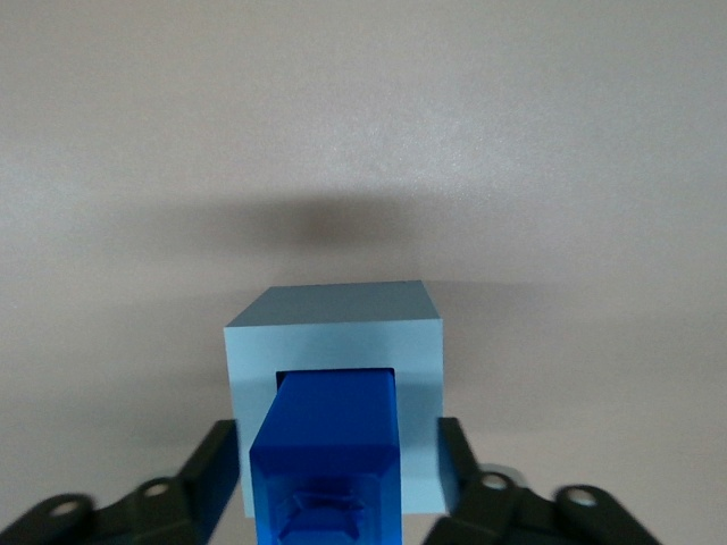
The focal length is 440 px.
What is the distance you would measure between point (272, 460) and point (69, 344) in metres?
0.210

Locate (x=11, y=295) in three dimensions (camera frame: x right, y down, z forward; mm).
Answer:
(-215, 14, 261)

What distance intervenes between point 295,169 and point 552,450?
23.3cm

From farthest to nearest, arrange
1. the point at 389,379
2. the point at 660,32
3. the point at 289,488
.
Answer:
the point at 660,32
the point at 389,379
the point at 289,488

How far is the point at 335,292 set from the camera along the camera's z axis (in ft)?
0.776

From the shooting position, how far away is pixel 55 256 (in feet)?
0.841

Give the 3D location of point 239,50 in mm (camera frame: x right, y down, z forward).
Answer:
(-70, -120, 235)

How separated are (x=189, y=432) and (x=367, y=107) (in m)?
0.226

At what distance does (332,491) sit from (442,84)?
0.676ft

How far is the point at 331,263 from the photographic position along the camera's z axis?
25.5cm

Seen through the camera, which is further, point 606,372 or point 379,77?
point 606,372

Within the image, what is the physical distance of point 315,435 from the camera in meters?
0.136

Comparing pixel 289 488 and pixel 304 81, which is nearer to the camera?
pixel 289 488

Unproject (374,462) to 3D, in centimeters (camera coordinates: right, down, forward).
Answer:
(0.2, 5.5, 12.6)

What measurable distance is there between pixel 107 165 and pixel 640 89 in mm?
299

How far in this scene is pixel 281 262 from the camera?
10.06 inches

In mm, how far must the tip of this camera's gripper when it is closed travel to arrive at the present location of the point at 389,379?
29

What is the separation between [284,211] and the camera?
9.85 inches

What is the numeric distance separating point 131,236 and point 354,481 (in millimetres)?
204

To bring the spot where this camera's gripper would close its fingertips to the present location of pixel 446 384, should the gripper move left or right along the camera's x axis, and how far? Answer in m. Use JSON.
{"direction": "right", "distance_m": 0.058}

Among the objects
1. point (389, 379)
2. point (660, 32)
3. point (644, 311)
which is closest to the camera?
point (389, 379)

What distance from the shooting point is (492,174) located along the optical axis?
9.64 inches

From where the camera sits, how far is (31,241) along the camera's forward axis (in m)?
0.255

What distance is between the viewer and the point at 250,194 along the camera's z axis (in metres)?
0.249

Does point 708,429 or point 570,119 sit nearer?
point 570,119

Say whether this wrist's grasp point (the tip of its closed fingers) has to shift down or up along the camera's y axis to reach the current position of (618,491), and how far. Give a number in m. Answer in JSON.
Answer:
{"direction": "down", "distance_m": 0.087}

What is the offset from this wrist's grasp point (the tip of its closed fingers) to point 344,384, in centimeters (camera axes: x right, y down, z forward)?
(0.0, -1.0, 1.6)
